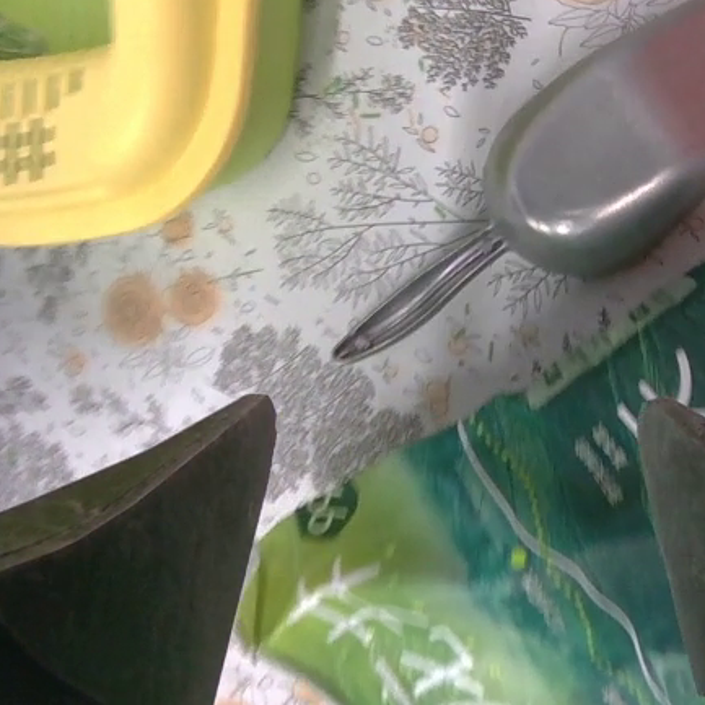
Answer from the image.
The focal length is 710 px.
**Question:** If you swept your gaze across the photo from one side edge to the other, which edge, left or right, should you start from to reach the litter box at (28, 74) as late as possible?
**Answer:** right

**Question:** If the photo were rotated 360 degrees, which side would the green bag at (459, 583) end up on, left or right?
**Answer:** right

